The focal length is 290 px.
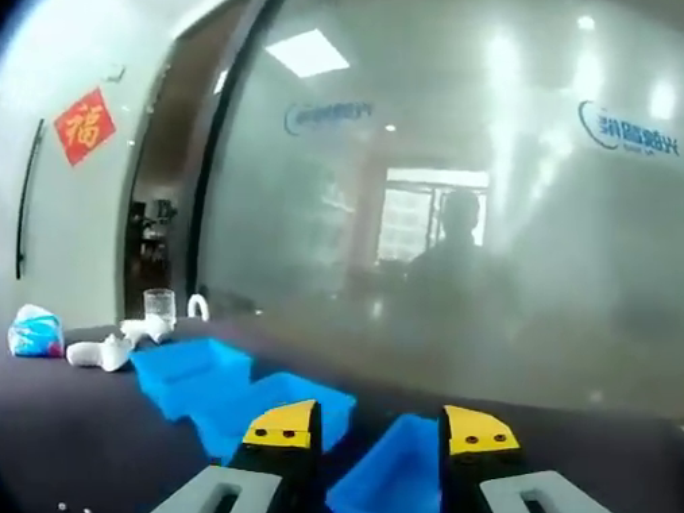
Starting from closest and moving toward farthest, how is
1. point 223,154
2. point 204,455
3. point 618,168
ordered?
point 204,455 < point 618,168 < point 223,154

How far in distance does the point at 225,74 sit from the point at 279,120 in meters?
0.35

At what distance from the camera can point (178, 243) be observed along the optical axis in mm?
782

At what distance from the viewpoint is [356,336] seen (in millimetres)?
539

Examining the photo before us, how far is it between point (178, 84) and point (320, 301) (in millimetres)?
1408

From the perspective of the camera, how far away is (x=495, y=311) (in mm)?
412

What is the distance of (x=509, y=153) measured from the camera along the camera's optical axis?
40.1 cm

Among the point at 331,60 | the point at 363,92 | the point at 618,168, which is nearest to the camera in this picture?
the point at 618,168

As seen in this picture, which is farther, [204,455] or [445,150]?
[445,150]

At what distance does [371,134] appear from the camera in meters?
0.53

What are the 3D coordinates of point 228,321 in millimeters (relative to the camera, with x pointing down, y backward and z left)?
(171, -723, 313)

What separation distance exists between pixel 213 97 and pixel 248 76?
0.13 meters

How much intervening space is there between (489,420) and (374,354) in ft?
1.51

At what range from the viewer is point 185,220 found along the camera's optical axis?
766 mm

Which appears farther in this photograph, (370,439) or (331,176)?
(331,176)

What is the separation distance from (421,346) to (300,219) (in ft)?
1.17

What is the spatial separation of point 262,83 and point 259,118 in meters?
0.13

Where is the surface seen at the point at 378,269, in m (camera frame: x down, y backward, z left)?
(0.023, -0.518, -0.066)

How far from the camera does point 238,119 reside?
0.75 metres

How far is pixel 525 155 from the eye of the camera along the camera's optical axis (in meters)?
0.39

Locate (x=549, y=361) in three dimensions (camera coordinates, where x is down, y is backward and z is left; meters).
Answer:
(0.173, -0.359, -0.339)

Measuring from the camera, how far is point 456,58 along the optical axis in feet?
1.45

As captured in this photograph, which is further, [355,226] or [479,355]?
[355,226]
